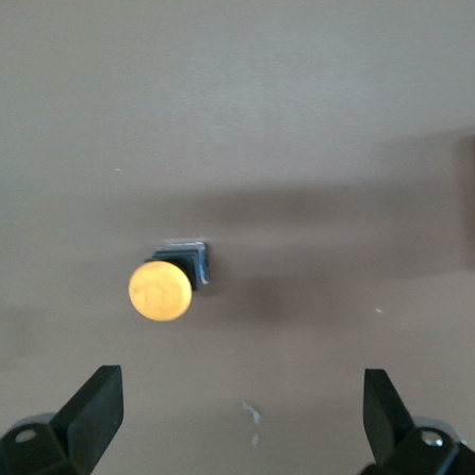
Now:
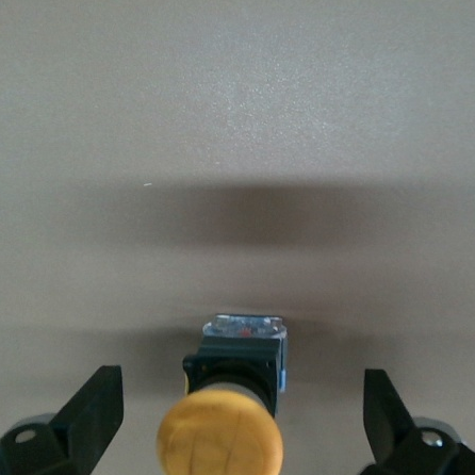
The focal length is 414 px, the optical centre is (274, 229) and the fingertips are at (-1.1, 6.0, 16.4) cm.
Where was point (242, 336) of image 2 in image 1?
[177, 249]
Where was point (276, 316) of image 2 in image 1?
[200, 241]
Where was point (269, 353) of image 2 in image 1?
[191, 255]
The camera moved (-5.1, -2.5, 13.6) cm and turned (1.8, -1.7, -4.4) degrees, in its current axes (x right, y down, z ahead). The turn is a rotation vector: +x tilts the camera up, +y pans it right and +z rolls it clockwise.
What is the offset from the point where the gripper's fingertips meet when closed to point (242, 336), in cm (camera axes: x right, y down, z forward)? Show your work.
Match in image 1: (177, 249)
Lens distortion: small
Without the rotation = (177, 249) rotated by (-1.8, 1.7, 4.4) degrees = (188, 255)
Disparity in y = 255 − 336 = -81 px
Pixels from centre = 255 − 229 = 26 px
Depth = (focal length × move down − pixels from centre × move ahead) ÷ disparity = (414 × (-2.5) − 26 × 13.6) ÷ (-81) = (-1035 − 353.6) ÷ (-81) = -1388.6 ÷ (-81) = 17.1 cm
Right of the camera = (x − centre x) × depth ÷ focal length = (242 − 274) × 17.1 ÷ 414 = -1.3 cm
Down from the camera = (y − centre y) × depth ÷ focal length = (336 − 229) × 17.1 ÷ 414 = 4.4 cm
Offset = (right, down, depth) − fingertips = (-1.3, 4.4, 17.1) − (-1.1, 6.0, 16.4) = (-0.2, -1.6, 0.7) cm
Would closing now pinch that exact spot? maybe
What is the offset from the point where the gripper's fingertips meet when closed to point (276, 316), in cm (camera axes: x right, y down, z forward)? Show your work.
Match in image 1: (200, 241)
Lens distortion: small
Without the rotation = (200, 241) rotated by (-1.8, 1.7, 4.4) degrees = (211, 249)
Disparity in y = 249 − 316 = -67 px
Pixels from centre = 249 − 229 = 20 px
Depth = (focal length × move down − pixels from centre × move ahead) ÷ disparity = (414 × (-2.5) − 20 × 13.6) ÷ (-67) = (-1035 − 272) ÷ (-67) = -1307 ÷ (-67) = 19.5 cm
Right of the camera = (x − centre x) × depth ÷ focal length = (276 − 274) × 19.5 ÷ 414 = 0.1 cm
Down from the camera = (y − centre y) × depth ÷ focal length = (316 − 229) × 19.5 ÷ 414 = 4.1 cm
Offset = (right, down, depth) − fingertips = (0.1, 4.1, 19.5) − (-1.1, 6.0, 16.4) = (1.2, -1.9, 3.1) cm
Would closing now pinch that exact spot? no
